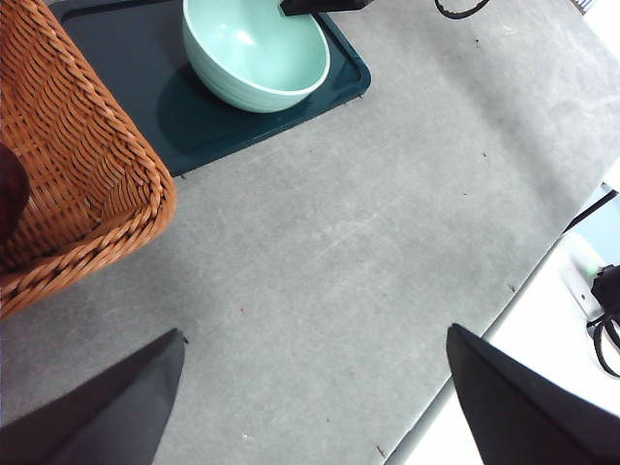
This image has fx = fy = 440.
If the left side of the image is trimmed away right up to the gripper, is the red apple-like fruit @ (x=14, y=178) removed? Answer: yes
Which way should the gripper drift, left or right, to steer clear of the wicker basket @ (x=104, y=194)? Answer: right
